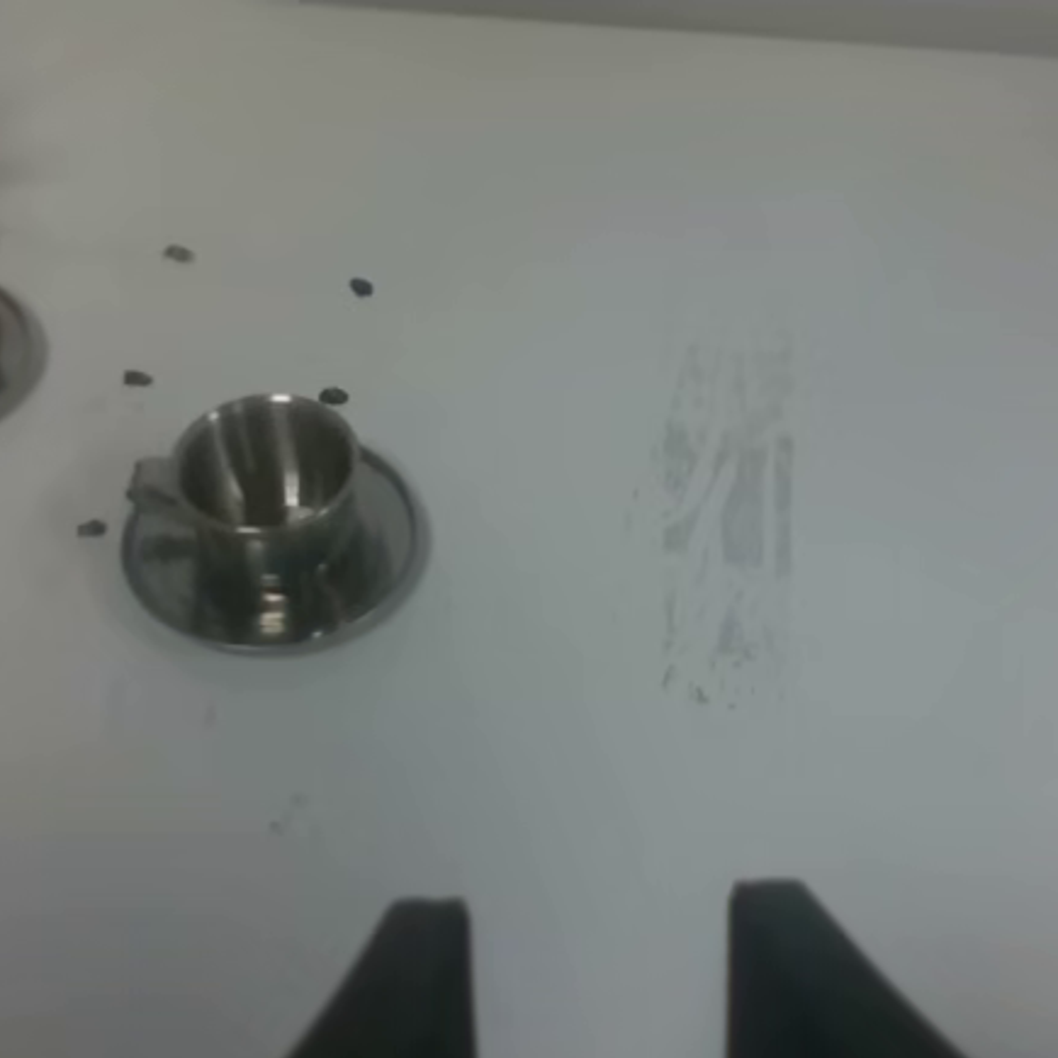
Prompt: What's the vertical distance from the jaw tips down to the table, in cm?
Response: 25.2 centimeters

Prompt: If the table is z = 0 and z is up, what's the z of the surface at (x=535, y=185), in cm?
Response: 0.0 centimeters

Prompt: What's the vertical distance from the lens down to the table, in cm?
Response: 36.3 centimeters

